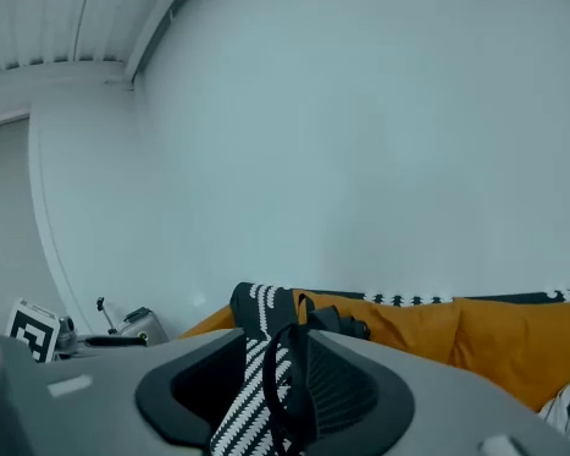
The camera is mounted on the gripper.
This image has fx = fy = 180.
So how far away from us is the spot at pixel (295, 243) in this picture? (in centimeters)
81.1 centimetres
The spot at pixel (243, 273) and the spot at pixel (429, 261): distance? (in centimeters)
92.2 centimetres
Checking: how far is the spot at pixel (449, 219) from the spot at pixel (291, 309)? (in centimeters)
73.2 centimetres
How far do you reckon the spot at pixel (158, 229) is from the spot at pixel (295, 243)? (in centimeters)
144.4 centimetres
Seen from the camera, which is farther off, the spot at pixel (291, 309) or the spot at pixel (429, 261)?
the spot at pixel (291, 309)
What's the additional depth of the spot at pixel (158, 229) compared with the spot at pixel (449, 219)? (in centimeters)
106.9 centimetres
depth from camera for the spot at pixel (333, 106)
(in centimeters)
59.0 centimetres
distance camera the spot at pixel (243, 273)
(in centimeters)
106.0 centimetres
